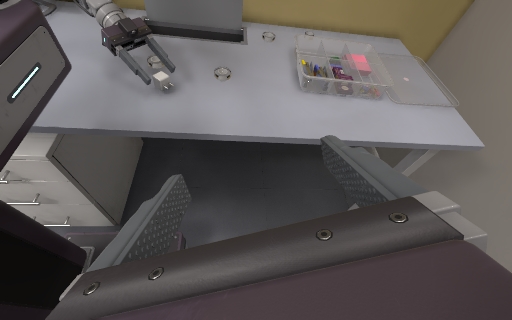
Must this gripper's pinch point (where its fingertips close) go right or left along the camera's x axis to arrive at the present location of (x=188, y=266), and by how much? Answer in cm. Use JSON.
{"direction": "left", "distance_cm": 1.8}

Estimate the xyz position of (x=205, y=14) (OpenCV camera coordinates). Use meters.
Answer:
(-0.193, -0.556, 0.892)

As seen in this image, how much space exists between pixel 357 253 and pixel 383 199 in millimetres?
45

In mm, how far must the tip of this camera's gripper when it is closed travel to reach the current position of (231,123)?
454

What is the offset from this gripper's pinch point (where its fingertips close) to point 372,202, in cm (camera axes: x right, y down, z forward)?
(5.5, 1.2, -7.9)

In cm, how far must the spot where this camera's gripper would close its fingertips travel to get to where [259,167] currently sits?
128.2

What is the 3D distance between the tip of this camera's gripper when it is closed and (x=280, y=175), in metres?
1.279

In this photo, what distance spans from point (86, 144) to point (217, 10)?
0.698 meters

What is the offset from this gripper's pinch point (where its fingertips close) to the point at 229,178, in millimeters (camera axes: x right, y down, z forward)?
(-156, 103, 1206)

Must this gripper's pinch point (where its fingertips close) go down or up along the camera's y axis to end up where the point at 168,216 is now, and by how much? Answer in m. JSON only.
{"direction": "down", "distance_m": 0.028}

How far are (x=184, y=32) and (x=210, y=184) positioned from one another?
77.4 centimetres

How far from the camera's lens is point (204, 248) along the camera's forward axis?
0.074m

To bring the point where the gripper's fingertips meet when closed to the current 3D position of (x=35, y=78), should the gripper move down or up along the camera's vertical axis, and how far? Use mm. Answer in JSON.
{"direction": "up", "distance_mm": 100}

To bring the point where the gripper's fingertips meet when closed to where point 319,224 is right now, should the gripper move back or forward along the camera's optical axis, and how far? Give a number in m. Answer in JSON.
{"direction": "back", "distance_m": 0.115}

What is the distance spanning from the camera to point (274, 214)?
129.5 centimetres

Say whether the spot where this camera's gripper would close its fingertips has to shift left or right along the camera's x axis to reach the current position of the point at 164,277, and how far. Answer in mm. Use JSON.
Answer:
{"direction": "left", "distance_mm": 24}

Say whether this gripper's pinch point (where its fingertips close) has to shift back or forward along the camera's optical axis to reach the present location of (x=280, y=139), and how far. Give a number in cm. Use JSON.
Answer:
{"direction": "forward", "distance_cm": 43.9}

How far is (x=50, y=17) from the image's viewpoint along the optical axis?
2.638ft

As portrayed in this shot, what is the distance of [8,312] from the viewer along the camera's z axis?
0.525m

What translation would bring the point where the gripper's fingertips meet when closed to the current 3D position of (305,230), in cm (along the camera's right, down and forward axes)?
(1.7, 1.3, -11.6)
